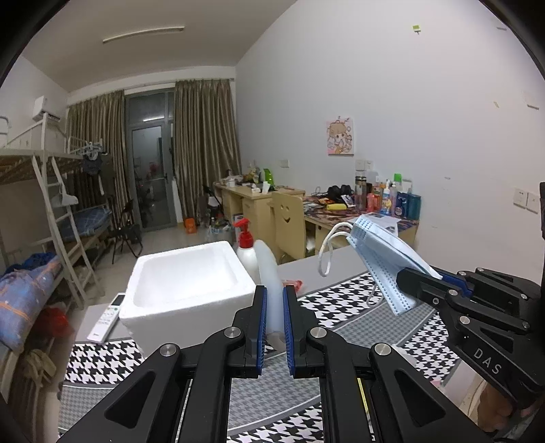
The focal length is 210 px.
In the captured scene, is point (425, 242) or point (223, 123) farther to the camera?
point (223, 123)

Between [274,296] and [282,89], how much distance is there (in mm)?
2569

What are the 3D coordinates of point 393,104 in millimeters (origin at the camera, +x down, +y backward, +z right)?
(-851, -978, 764)

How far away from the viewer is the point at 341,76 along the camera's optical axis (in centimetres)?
125.0

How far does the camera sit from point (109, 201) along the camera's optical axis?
270.1 centimetres

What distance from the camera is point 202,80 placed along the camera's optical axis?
2888 mm

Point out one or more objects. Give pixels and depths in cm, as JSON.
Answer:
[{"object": "pale white soft roll", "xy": [269, 266], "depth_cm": 14.6}, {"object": "red-topped spray bottle", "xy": [246, 249], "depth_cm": 38.8}, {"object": "masks", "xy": [382, 252], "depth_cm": 14.4}, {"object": "foam box", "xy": [191, 317], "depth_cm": 20.9}, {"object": "remote control", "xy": [111, 315], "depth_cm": 35.1}, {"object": "houndstooth cloth", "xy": [341, 307], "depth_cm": 42.7}]

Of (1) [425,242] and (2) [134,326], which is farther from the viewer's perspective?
(1) [425,242]

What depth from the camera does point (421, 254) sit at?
3.525 feet

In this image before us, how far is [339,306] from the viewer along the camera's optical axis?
17.01 inches

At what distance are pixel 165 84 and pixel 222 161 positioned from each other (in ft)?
6.404

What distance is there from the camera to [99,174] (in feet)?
7.265

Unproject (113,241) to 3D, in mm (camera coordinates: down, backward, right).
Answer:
(73, -2728, -2664)

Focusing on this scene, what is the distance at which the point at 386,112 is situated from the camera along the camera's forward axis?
105.1cm

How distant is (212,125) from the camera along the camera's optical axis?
3273 mm

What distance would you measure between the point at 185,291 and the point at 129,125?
12.981 ft

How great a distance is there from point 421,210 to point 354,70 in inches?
44.90
